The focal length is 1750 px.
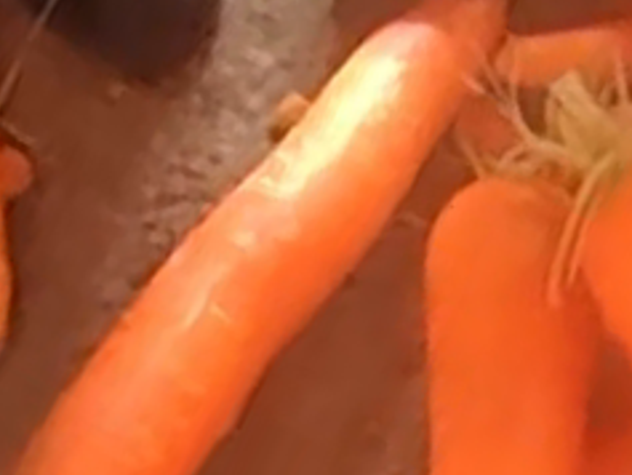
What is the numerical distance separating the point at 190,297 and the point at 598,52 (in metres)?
0.15

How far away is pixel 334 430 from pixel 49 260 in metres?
0.11

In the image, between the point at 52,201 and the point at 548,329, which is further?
the point at 52,201

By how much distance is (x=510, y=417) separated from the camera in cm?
45.3

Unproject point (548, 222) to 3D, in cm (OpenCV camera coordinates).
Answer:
(6.5, -0.4, 48.8)

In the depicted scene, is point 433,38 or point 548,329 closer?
point 548,329

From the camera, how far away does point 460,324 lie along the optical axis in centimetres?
47.7

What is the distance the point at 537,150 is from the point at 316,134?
66mm

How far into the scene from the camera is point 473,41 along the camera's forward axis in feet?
1.76

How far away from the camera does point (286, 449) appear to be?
0.54 metres

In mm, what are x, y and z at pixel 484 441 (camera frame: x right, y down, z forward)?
(44, 53, 454)

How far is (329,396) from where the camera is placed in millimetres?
539

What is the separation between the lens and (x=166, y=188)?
0.56 m

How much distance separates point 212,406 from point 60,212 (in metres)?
0.10

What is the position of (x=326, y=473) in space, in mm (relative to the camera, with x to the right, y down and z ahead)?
(3, 71, 533)

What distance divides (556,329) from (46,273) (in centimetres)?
17.5

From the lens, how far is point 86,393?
0.50 metres

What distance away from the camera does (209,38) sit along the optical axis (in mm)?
576

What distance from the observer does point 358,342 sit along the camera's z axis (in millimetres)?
540

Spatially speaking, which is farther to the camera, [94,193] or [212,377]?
[94,193]

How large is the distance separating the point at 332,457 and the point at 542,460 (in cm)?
10.2
